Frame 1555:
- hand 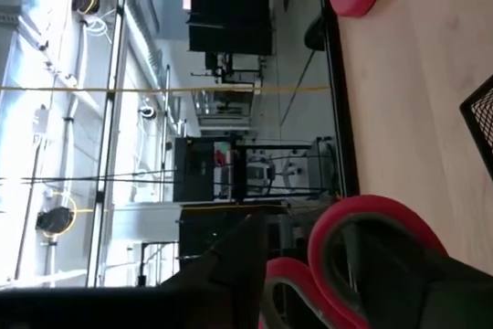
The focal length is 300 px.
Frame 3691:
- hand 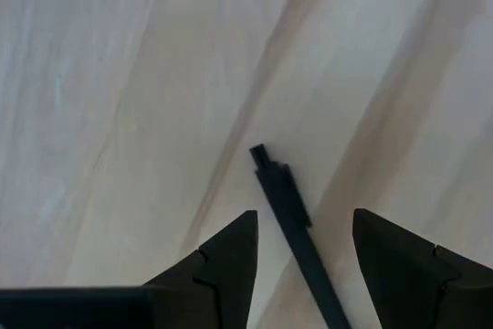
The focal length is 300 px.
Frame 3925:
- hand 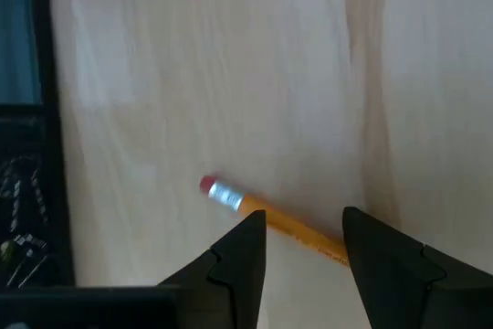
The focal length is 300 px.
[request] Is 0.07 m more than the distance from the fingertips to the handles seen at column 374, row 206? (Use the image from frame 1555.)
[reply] Yes.
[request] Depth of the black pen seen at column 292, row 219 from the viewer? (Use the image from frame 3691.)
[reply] Approx. 0.129 m.
